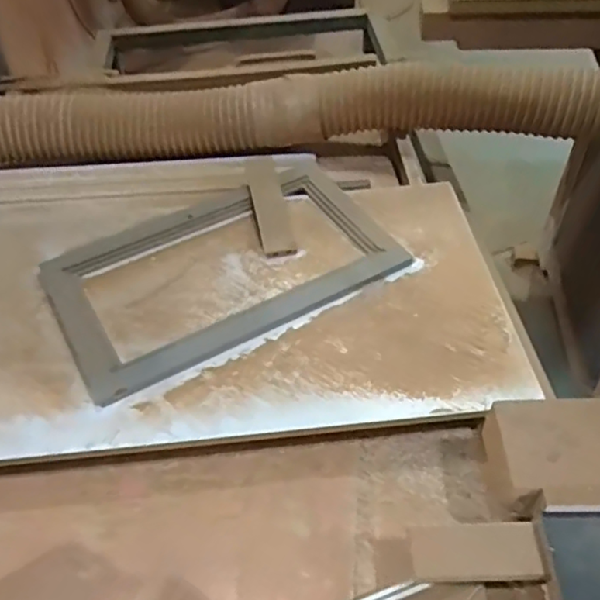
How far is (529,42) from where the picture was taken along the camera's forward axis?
1.18 metres

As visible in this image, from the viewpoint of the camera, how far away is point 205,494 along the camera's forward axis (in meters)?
0.67

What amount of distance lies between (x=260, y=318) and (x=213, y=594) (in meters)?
0.32

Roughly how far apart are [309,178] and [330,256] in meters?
0.16

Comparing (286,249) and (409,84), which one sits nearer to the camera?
(286,249)

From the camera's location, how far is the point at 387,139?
1131 mm

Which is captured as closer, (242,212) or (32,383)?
(32,383)

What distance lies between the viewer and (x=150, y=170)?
1.04 metres

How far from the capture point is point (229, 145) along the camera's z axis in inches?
42.36

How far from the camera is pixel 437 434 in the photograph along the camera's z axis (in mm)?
696

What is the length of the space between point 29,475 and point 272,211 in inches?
18.50

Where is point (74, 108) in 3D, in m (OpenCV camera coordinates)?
(-0.386, -0.326, 1.054)

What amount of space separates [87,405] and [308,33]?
1.27 meters

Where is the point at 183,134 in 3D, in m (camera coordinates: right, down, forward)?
(-0.202, -0.286, 1.070)

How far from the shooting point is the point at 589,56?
1329 mm

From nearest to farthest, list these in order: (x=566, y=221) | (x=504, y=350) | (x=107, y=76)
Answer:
(x=504, y=350) < (x=107, y=76) < (x=566, y=221)

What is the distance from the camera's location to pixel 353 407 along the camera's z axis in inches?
26.14

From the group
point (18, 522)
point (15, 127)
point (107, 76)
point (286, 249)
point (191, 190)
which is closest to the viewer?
point (18, 522)

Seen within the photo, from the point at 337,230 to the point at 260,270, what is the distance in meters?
0.13

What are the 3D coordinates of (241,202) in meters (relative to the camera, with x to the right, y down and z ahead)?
(-0.086, -0.143, 0.906)

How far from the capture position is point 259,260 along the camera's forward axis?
832mm

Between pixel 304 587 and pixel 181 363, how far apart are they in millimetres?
275

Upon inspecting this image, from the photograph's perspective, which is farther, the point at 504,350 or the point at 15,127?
the point at 15,127
